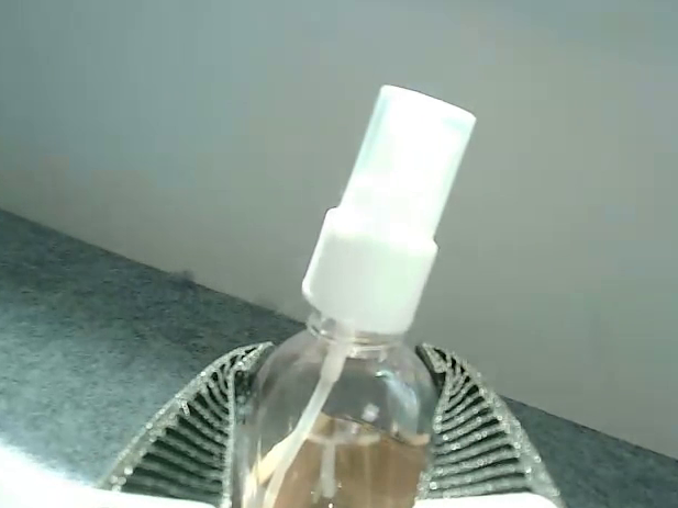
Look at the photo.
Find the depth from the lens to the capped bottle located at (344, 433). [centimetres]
around 10 cm
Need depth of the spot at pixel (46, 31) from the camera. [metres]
around 0.34 m
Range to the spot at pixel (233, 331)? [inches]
around 12 in
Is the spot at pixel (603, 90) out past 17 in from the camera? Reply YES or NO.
NO
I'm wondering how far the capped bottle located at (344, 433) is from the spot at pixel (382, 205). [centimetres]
around 4 cm
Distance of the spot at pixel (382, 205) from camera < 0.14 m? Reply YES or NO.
YES
